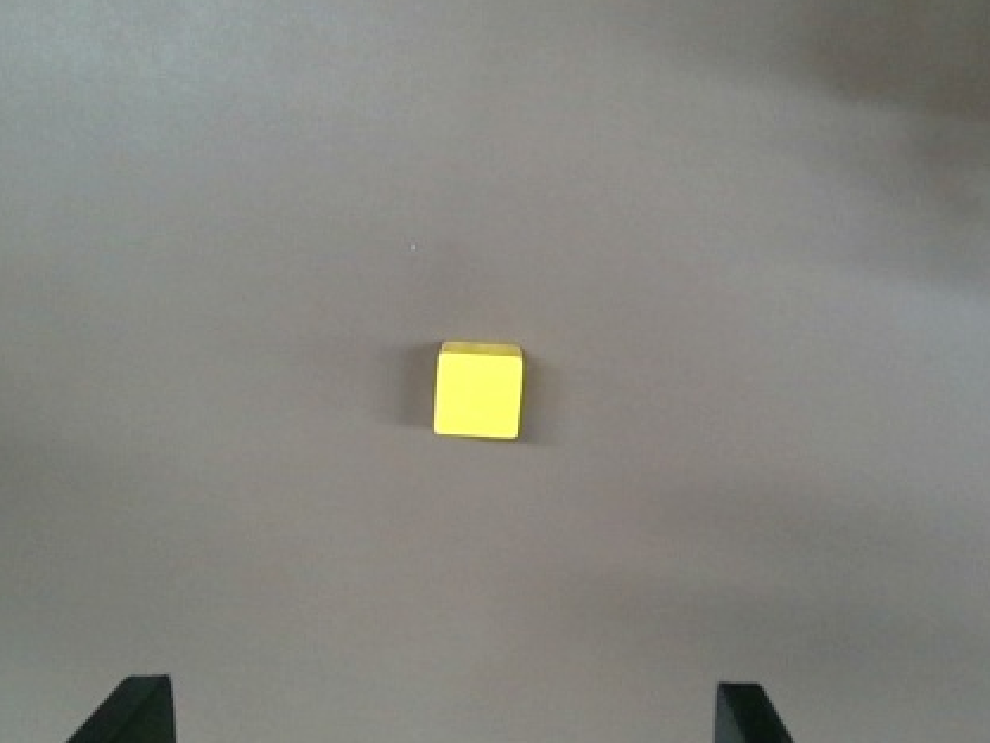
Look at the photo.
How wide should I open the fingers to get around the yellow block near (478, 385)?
Approximately 4.8 cm.
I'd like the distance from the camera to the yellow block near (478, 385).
Around 53.7 cm.
